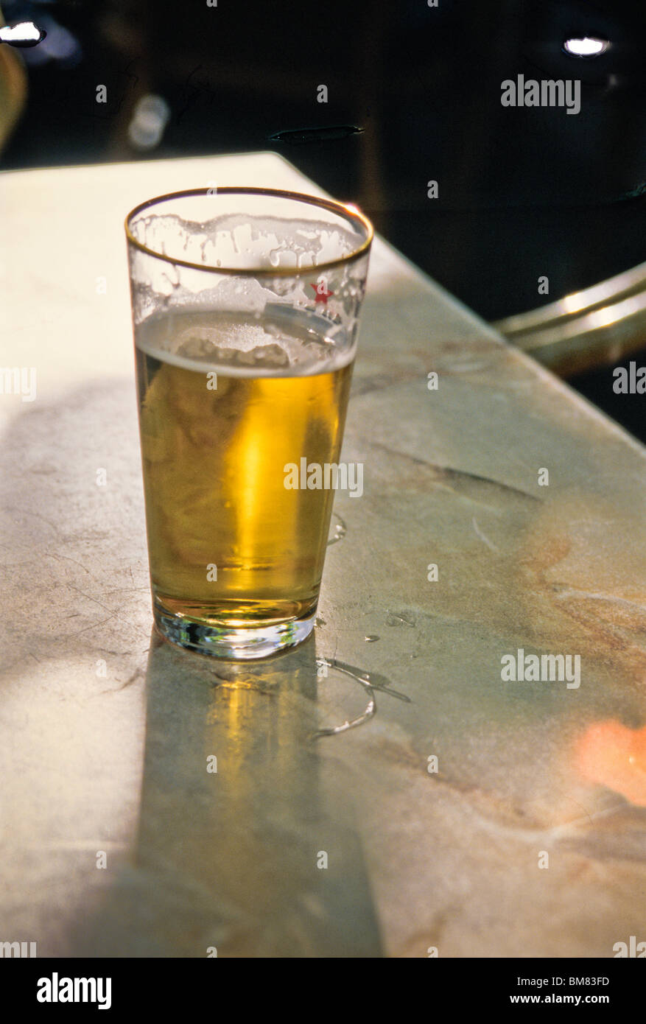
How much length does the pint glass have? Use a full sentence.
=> The longest measurement of the pint glass is around 15.2 cm.
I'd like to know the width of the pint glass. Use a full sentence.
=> Width-wise, the pint glass comes in at 6.7 cm.
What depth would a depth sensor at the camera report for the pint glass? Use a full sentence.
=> The camera depth at the pint glass is 50.9 cm.
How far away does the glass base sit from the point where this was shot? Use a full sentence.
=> The z-distance from the camera to the glass base is 54.2 cm.
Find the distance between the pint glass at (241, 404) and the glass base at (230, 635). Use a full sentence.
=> The segment joining the pint glass at (241, 404) and the glass base at (230, 635) has a length of 8.3 cm.
